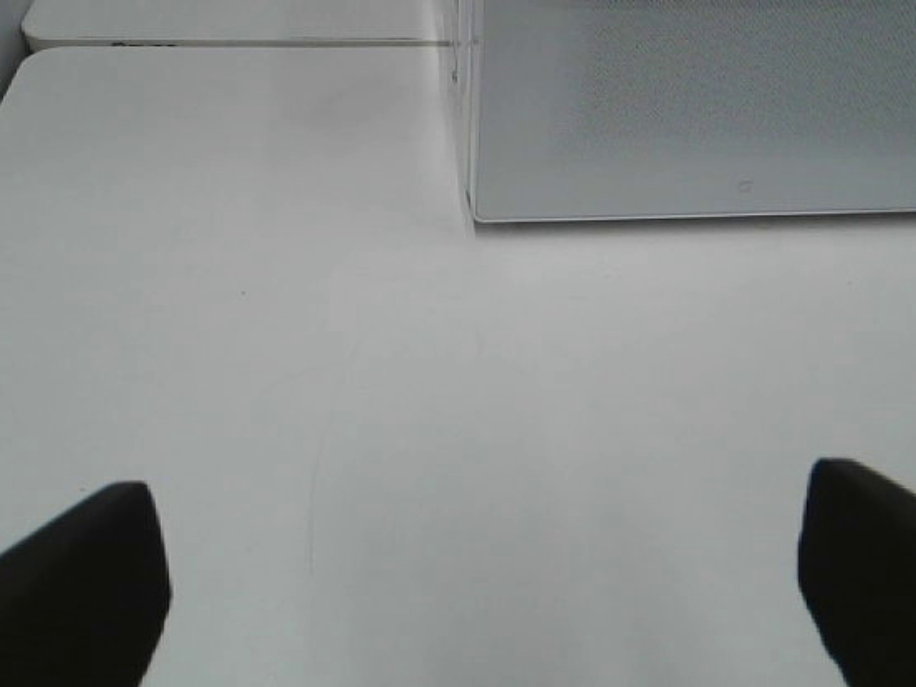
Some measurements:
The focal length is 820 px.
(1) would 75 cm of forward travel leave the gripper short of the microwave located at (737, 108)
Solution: No.
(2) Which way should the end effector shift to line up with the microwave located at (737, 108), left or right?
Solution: Right.
